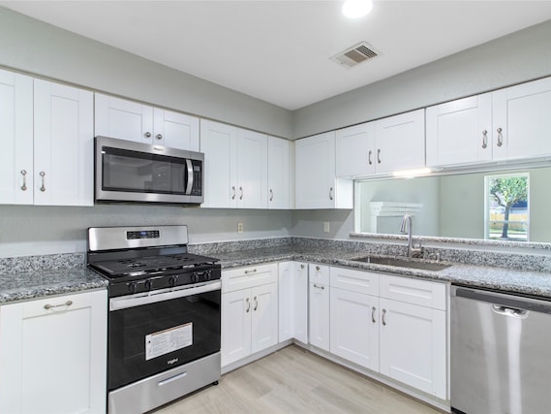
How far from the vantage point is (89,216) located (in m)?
2.33

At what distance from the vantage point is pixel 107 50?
222cm

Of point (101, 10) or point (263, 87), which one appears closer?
point (101, 10)

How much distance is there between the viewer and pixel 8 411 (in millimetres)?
1583

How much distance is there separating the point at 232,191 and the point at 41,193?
1433mm

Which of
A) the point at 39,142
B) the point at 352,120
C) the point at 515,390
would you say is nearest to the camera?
the point at 515,390

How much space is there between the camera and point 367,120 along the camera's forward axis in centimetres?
277

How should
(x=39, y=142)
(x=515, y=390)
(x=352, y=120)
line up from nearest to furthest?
(x=515, y=390)
(x=39, y=142)
(x=352, y=120)

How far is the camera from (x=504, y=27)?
1.88m

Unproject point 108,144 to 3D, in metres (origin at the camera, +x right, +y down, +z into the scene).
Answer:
(-1.13, -0.42, 2.11)

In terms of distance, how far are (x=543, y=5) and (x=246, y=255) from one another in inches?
107

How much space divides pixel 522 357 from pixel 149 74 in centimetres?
311

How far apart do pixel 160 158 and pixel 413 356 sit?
2335 mm

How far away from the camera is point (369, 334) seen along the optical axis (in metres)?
2.33

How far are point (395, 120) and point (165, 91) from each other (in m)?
1.94

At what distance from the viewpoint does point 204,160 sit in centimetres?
270

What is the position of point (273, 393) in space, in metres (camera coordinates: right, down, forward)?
(-0.01, 1.36, 2.22)

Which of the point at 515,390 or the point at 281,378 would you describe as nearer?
the point at 515,390

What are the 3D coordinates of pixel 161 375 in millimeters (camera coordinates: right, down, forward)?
(-752, 1114, 2038)

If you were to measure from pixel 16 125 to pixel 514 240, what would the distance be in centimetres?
350

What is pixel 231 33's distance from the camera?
6.67ft

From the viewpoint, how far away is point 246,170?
10.00 feet
